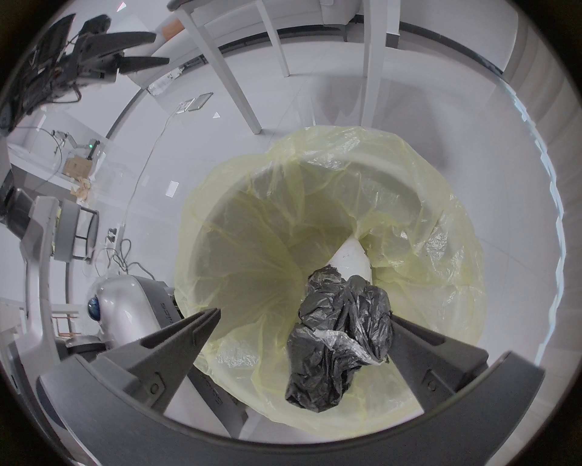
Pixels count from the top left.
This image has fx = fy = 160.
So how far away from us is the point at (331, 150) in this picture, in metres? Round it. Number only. 0.11
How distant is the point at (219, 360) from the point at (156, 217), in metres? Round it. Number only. 0.65
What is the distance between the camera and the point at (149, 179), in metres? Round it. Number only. 0.58
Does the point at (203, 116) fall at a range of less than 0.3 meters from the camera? no
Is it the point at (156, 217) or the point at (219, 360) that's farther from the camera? point at (156, 217)
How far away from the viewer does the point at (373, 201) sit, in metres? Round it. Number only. 0.12
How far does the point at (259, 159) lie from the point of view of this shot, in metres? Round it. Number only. 0.13
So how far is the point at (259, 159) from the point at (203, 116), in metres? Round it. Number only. 0.77
